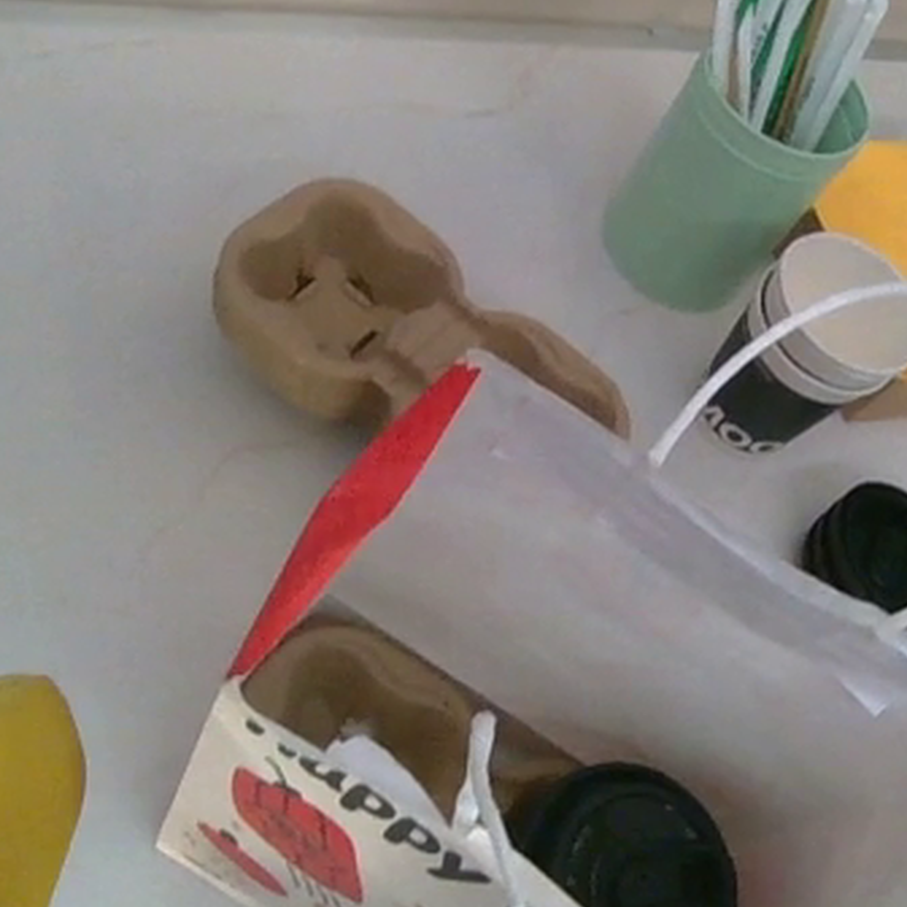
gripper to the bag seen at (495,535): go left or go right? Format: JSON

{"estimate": "left"}

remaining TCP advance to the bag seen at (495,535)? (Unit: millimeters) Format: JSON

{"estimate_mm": 236}

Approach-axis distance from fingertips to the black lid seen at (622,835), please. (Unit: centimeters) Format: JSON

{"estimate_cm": 20}

